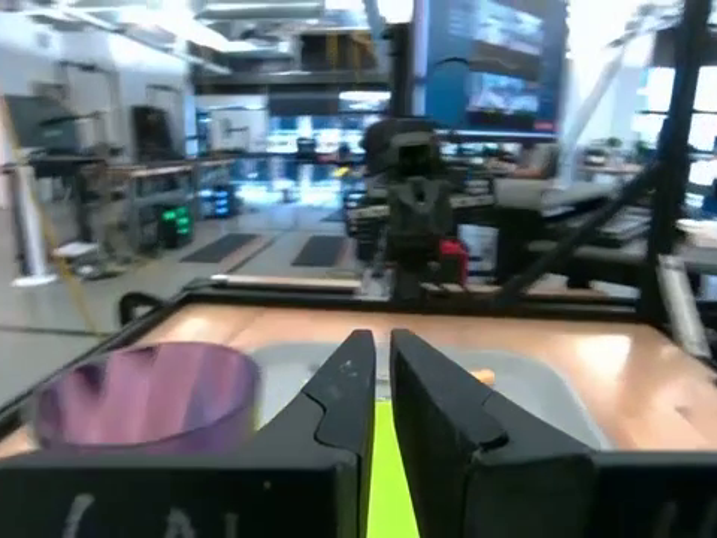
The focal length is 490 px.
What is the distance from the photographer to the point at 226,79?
533.1 centimetres

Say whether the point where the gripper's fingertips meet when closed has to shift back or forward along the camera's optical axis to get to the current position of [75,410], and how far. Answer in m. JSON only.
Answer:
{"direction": "forward", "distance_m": 0.099}

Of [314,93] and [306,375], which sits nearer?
[306,375]

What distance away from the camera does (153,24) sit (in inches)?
200.25

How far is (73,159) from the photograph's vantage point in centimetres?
376.3

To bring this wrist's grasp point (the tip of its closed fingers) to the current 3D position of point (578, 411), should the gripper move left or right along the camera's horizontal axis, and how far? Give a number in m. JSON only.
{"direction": "right", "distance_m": 0.202}

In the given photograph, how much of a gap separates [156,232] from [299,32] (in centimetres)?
266.9

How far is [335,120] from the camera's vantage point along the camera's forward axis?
5.329 meters

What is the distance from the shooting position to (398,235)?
0.574 m

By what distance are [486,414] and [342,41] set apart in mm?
5730

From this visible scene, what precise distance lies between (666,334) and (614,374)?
0.627 feet

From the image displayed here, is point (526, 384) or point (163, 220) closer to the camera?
point (526, 384)

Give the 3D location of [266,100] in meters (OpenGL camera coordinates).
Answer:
(-1.021, 1.859, -5.324)

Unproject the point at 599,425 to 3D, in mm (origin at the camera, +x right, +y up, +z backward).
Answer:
(235, -152, -476)

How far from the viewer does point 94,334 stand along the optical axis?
2.676 meters

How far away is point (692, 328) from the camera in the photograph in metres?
0.669

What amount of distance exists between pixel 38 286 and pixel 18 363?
4.475 feet

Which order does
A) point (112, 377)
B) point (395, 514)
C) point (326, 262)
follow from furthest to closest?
point (326, 262)
point (395, 514)
point (112, 377)

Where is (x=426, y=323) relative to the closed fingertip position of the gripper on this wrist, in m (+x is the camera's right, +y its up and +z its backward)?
(0.095, -0.062, -0.623)

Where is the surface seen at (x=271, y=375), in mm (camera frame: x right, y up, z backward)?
(-100, -122, -550)

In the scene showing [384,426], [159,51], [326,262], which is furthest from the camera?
[159,51]

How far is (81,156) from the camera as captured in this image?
3.849 metres

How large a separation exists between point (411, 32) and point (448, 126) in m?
0.224

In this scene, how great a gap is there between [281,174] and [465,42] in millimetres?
4511

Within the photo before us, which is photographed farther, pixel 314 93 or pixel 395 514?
pixel 314 93

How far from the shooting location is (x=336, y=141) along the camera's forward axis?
5369mm

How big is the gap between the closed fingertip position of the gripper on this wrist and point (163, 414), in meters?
0.170
